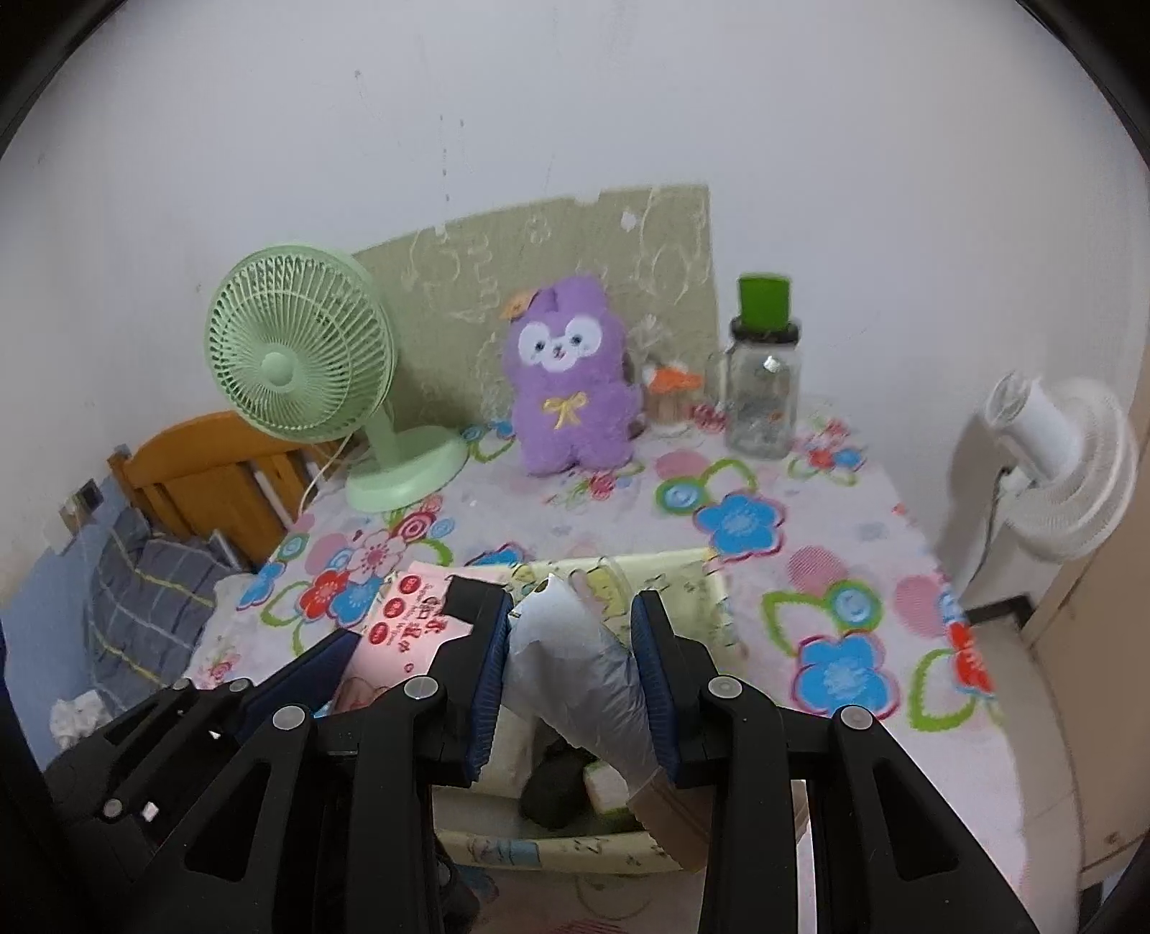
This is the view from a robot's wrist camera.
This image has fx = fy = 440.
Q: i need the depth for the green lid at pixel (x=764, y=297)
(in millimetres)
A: 348 millimetres
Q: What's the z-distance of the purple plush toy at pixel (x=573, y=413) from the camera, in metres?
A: 0.444 metres
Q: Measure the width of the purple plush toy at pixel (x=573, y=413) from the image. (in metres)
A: 0.120 metres
